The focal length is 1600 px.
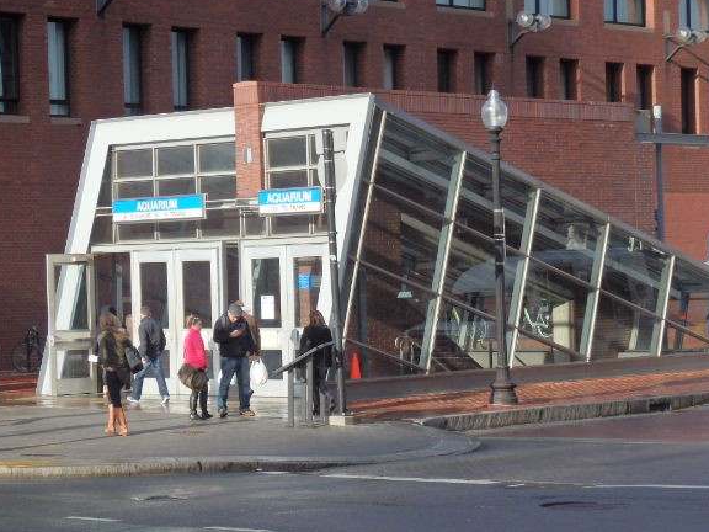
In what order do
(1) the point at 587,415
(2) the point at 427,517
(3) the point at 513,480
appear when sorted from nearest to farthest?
(2) the point at 427,517
(3) the point at 513,480
(1) the point at 587,415

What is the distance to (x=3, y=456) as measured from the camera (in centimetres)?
1854

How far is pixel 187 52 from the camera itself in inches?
1625

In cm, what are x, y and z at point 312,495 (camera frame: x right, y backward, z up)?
(-38, -1454, -208)

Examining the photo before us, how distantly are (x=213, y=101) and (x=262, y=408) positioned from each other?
58.1 feet

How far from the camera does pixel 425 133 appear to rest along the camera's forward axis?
86.0ft

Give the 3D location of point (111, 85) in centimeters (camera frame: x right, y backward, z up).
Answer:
(-595, -3931, 442)

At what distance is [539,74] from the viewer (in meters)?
48.7

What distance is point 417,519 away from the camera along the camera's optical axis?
12.6 metres

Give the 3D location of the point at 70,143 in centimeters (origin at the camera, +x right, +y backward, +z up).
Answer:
(-679, -3845, 293)

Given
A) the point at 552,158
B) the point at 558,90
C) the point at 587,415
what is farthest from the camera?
the point at 558,90

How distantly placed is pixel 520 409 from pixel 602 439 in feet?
9.24

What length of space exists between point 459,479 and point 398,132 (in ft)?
36.5

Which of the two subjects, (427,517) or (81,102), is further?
(81,102)

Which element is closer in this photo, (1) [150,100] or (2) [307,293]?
(2) [307,293]

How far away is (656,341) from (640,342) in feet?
1.41

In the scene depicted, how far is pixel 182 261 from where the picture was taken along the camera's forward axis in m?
27.5

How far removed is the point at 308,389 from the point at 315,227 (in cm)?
516

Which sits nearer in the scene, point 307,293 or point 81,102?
point 307,293

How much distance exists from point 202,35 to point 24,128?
5711mm

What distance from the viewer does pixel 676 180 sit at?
50.9 metres

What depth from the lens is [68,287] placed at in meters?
28.9

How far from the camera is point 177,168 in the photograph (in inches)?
1105
